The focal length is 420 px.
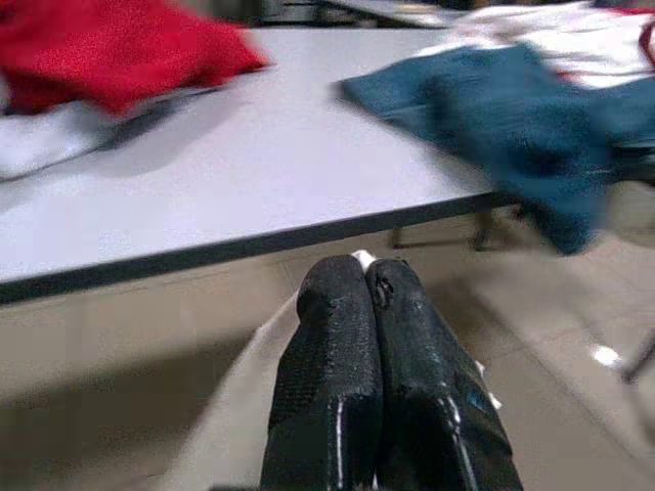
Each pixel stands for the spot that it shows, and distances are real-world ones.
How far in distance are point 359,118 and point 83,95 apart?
0.756ft

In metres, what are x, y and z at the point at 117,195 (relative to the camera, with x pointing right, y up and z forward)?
(-0.134, 0.030, 0.259)

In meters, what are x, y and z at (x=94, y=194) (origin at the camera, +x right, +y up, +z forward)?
(-0.147, 0.031, 0.257)

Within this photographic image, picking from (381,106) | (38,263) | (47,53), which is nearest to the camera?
(38,263)

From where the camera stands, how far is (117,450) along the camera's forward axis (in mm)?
834

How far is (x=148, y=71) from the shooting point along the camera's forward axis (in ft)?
1.099

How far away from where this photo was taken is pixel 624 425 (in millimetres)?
965

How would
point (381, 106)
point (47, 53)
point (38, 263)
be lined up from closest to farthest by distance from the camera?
point (38, 263) → point (47, 53) → point (381, 106)

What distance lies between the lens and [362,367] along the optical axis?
5.9 centimetres

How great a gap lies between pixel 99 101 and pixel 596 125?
0.346m

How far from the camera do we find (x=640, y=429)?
95.9cm

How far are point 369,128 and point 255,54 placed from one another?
0.212m

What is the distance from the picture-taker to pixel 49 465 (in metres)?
0.807

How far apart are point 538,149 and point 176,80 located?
294mm

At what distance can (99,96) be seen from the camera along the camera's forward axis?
0.296m

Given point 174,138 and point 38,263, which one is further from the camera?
point 174,138

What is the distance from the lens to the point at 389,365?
2.45 inches

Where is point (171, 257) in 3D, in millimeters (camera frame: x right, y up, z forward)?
(-90, -7, 232)

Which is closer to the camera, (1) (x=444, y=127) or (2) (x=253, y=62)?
(1) (x=444, y=127)

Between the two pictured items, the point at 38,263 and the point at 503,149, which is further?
the point at 503,149

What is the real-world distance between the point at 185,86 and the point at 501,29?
0.495 m

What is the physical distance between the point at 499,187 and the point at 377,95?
0.633ft

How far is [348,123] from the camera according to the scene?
1.277 feet
